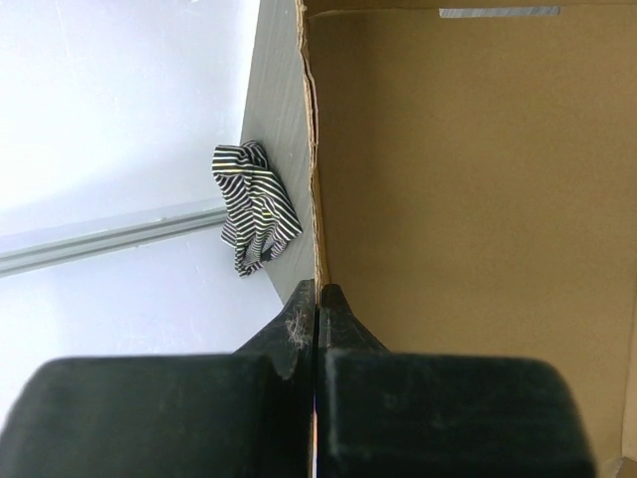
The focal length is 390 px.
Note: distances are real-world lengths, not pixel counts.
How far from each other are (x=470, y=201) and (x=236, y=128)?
584 mm

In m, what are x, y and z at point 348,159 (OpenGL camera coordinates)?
(0.013, 0.036, -0.172)

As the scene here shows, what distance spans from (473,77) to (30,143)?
59.8 centimetres

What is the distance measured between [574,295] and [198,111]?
58.5 cm

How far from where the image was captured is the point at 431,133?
0.587ft

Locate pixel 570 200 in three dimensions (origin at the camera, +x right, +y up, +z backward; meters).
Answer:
(0.132, 0.021, -0.203)

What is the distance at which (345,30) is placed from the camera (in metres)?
0.159

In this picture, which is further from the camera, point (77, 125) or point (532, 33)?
point (77, 125)

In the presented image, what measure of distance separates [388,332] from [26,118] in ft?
1.860

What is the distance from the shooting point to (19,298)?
0.645 m

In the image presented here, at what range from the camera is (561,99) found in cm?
19.1

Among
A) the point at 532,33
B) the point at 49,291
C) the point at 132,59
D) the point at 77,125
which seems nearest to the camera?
the point at 532,33

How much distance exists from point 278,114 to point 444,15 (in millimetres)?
406

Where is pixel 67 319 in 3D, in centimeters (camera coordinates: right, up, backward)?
(-42.3, -13.2, -64.9)

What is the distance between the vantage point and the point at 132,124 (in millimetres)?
592

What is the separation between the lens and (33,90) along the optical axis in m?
0.487

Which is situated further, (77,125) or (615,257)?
(77,125)

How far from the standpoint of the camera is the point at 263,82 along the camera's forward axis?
0.561m

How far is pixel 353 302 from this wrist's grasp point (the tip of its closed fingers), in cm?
4.0

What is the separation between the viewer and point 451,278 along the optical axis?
7.64 inches

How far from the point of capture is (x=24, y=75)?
470 millimetres

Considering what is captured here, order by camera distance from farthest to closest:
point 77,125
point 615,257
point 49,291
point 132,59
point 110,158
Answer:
point 49,291 > point 110,158 > point 77,125 > point 132,59 > point 615,257

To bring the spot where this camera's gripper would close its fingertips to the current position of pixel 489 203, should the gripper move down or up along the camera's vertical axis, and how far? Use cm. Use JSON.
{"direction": "up", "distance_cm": 3.5}

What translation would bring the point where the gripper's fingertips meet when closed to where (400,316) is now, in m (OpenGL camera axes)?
(0.042, -0.020, -0.042)

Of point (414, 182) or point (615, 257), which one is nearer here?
point (414, 182)

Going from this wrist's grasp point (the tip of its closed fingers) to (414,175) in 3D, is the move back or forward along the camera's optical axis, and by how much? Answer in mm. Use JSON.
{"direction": "forward", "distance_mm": 32}

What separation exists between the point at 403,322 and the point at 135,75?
526 mm
